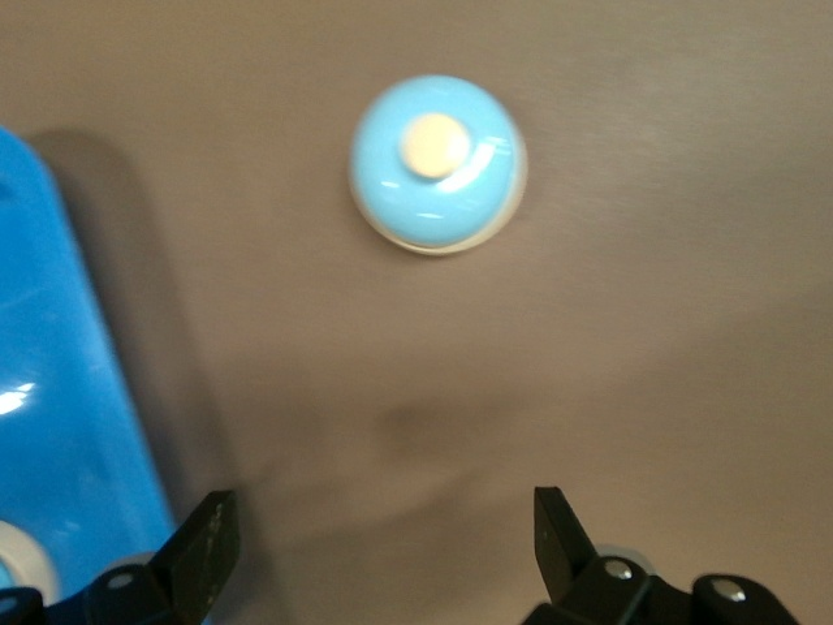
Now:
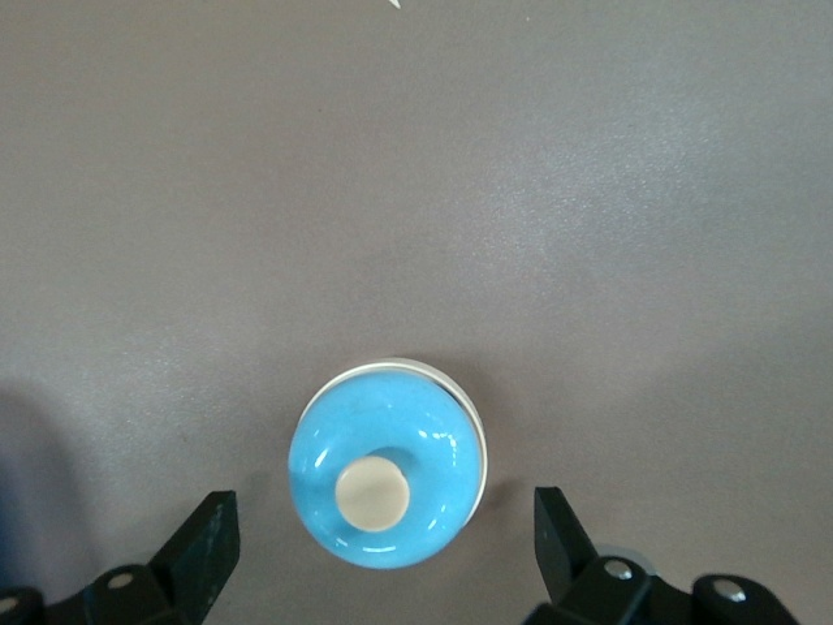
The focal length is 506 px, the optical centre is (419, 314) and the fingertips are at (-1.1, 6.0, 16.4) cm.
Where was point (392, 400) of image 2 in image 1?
[447, 93]
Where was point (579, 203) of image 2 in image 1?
out of view
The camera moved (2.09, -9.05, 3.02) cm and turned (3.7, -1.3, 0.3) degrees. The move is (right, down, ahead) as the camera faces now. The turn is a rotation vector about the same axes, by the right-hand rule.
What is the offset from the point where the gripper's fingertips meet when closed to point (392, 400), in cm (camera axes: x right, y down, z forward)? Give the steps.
Same point in image 1: (447, 93)
Lens distortion: small
Corrected for the turn = (447, 93) rotated by (-3.7, 1.3, -0.3) degrees = (457, 130)
Parallax in y = 130 - 400 = -270 px
Pixels from centre = 130 - 314 = -184 px
Depth = (focal length · move down - pixels from centre · move ahead) / parallax = (506 · (-9.05) - (-184) · 3.02) / (-270) = (-4579.3 - (-555.68)) / (-270) = -4023.62 / (-270) = 14.9 cm
Right of the camera = (x - centre x) · depth / focal length = (392 - 419) · 14.9 / 506 = -0.8 cm
Down from the camera = (y - centre y) · depth / focal length = (400 - 314) · 14.9 / 506 = 2.5 cm
Offset = (right, down, depth) - fingertips = (-0.8, 2.5, 14.9) - (-1.1, 6.0, 16.4) = (0.3, -3.5, -1.5) cm
Between the fingers? no
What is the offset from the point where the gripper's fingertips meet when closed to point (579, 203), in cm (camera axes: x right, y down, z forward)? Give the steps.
Same point in image 1: out of view, so can't triangulate
Depth by eye ≈ 16.8 cm
Right of the camera = (x - centre x) · depth / focal length = (579 - 419) · 16.8 / 506 = 5.3 cm
Down from the camera = (y - centre y) · depth / focal length = (203 - 314) · 16.8 / 506 = -3.7 cm
Offset = (right, down, depth) - fingertips = (5.3, -3.7, 16.8) - (-1.1, 6.0, 16.4) = (6.4, -9.7, 0.4) cm
Between the fingers? no
